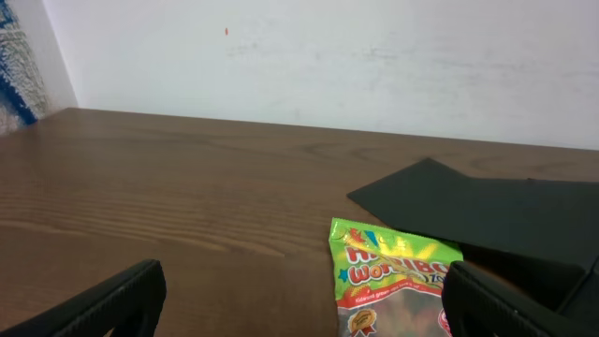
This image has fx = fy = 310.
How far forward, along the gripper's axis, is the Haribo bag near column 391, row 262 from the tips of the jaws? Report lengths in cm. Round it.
14
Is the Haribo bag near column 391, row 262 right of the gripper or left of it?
right
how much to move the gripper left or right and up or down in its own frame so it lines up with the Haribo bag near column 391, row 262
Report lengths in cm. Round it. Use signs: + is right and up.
8, -13
